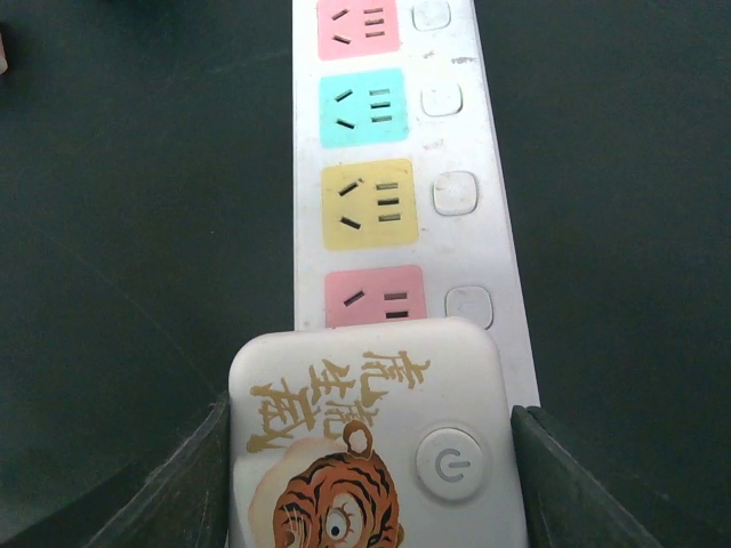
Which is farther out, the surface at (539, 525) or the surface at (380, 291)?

the surface at (380, 291)

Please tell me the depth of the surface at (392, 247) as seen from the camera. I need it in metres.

0.156 metres

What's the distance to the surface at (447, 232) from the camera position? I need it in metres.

0.156 metres

